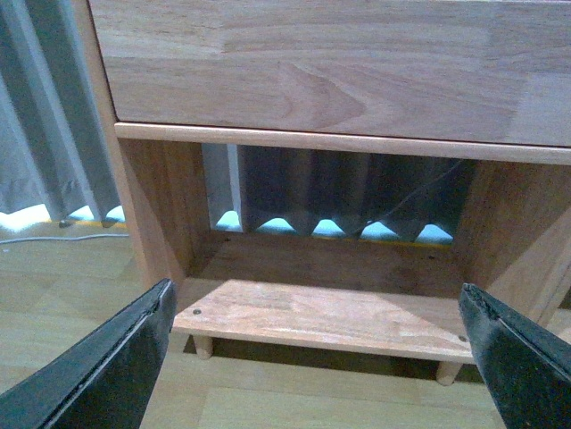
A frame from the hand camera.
Question: Camera-to-short round leg at 203,347 range? [cm] Round it.
Answer: Depth: 67 cm.

Question: Camera-to-wooden floor at 81,296 range? [cm] Round it.
Answer: Depth: 82 cm.

Question: Camera-to-grey pleated curtain at 339,191 range? [cm] Round it.
Answer: Depth: 84 cm.

Question: Camera-to-spot at 502,119 range? [cm] Round it.
Answer: Depth: 33 cm.

Question: Camera-to-spot at 367,303 range? [cm] Round it.
Answer: Depth: 63 cm.

Question: Camera-to-spot at 105,23 range? [cm] Round it.
Answer: Depth: 33 cm.

